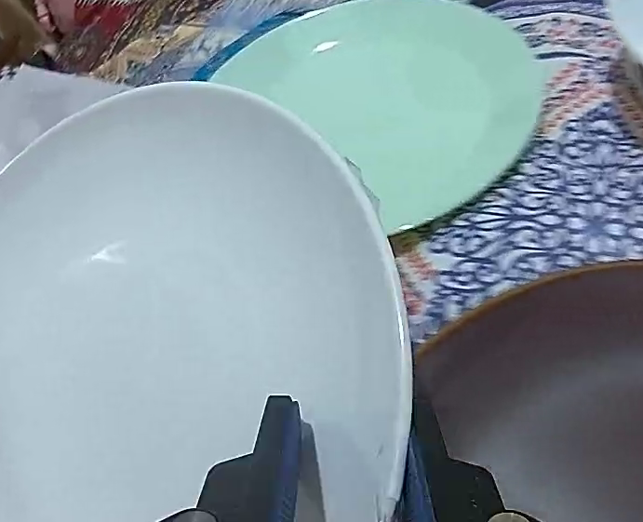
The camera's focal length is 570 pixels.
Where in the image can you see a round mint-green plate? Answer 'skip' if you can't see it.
(385, 108)
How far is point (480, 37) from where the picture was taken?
282mm
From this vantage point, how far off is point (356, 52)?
316mm
